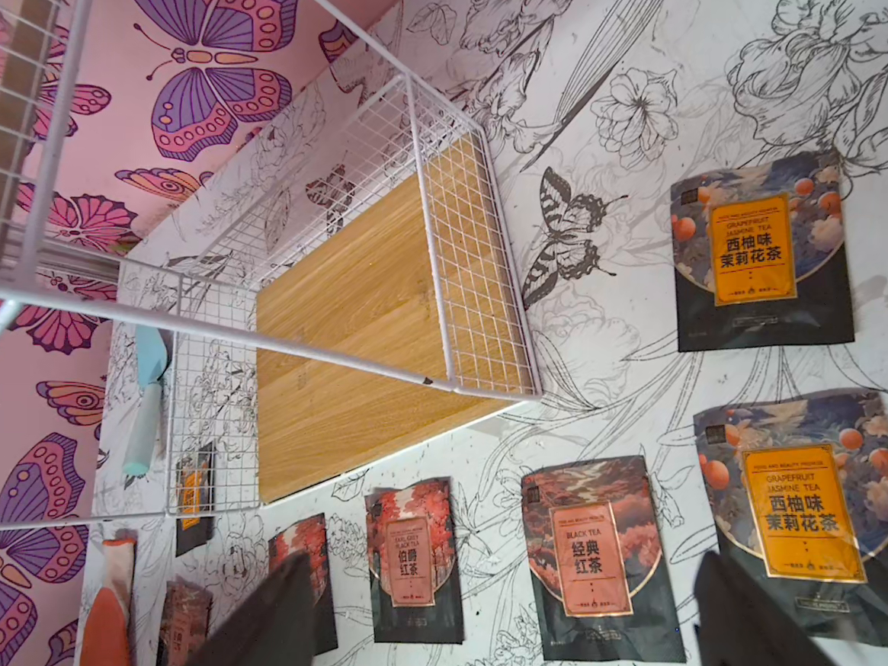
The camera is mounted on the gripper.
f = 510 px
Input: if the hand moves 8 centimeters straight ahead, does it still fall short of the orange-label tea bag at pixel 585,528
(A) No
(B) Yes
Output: (B) Yes
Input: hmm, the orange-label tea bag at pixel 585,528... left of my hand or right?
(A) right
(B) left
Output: (A) right
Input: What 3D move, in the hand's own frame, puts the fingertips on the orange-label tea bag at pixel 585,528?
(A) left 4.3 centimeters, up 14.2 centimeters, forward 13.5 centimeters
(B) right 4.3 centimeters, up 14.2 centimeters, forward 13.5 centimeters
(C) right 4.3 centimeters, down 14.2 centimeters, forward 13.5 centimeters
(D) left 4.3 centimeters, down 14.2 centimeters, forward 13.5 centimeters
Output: (C) right 4.3 centimeters, down 14.2 centimeters, forward 13.5 centimeters
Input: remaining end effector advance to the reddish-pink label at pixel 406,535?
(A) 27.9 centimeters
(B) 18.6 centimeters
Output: (B) 18.6 centimeters
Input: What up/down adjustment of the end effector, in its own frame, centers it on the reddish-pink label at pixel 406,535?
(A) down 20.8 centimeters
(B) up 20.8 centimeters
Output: (A) down 20.8 centimeters
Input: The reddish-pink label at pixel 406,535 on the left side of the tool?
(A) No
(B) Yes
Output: (B) Yes
